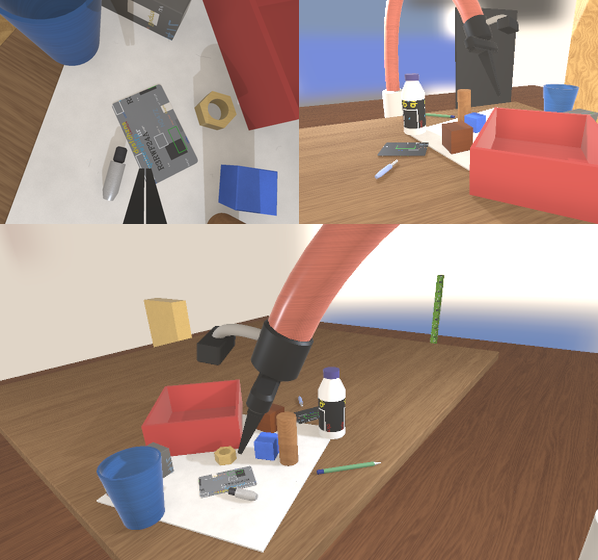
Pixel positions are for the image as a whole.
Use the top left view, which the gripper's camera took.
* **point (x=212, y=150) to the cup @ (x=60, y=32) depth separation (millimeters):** 72
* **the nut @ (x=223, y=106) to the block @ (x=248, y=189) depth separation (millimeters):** 40
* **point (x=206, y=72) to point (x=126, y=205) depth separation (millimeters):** 35
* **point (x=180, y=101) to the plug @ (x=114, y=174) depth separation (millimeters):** 35
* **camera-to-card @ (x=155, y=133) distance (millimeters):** 217
